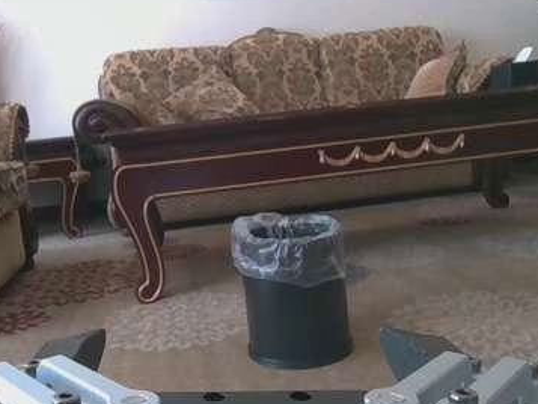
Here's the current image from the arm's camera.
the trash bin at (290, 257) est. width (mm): 200
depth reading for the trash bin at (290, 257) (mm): 1158
